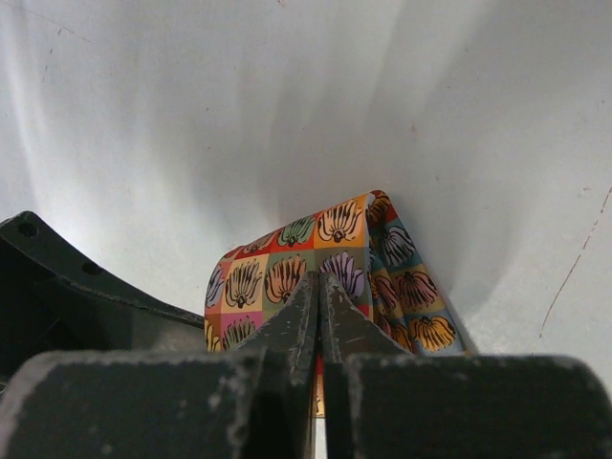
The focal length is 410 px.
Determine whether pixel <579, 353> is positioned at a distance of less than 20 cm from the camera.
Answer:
Yes.
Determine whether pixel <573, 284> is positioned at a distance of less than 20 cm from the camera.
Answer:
Yes.
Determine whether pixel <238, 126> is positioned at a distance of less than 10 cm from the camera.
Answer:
No.
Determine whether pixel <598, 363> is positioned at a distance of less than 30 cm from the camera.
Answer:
Yes.
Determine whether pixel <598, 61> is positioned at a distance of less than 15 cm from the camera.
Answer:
Yes.
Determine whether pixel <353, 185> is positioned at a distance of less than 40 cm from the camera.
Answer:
Yes.
